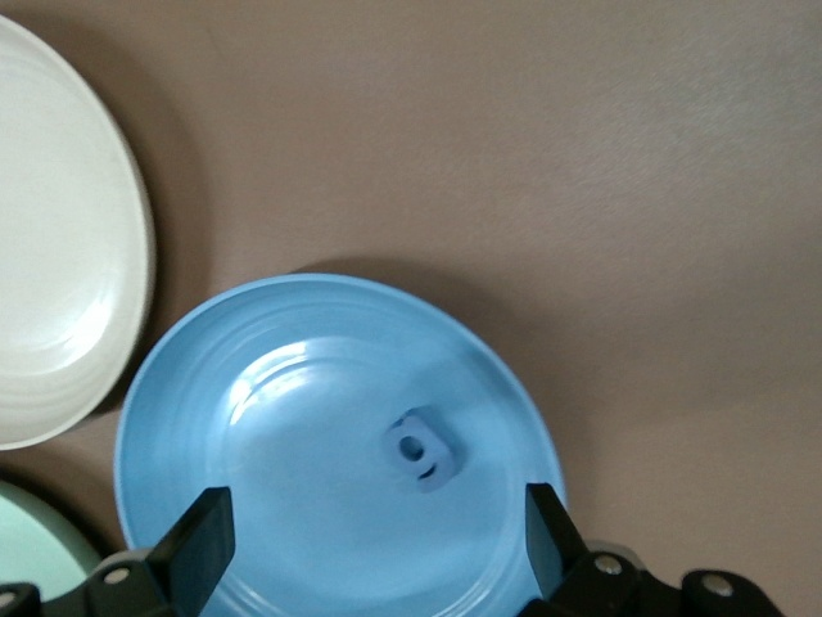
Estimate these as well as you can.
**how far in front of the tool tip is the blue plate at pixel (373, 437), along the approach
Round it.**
Approximately 0.06 metres.

